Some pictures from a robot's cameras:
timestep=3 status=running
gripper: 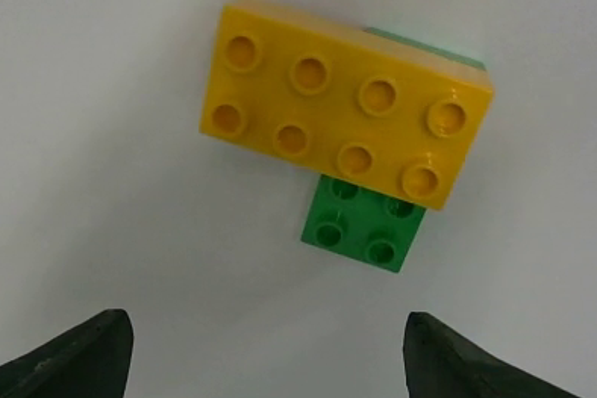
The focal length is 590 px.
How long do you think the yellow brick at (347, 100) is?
6.3cm
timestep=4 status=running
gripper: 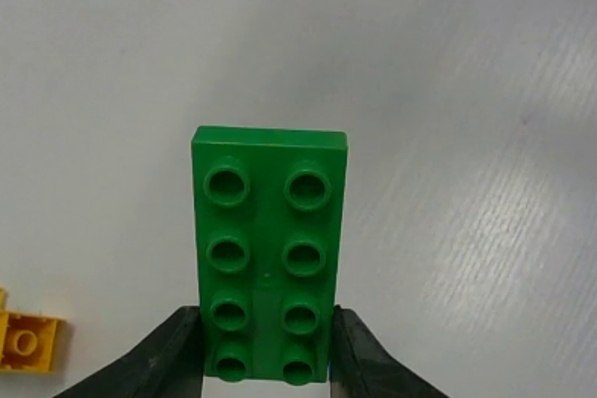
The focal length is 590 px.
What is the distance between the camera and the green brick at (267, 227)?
12.6cm
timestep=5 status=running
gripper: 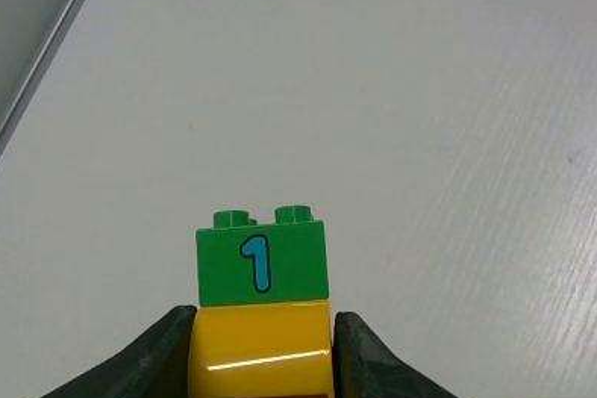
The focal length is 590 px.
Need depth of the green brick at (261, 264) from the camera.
14.5cm
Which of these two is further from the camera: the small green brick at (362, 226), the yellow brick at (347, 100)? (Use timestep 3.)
the small green brick
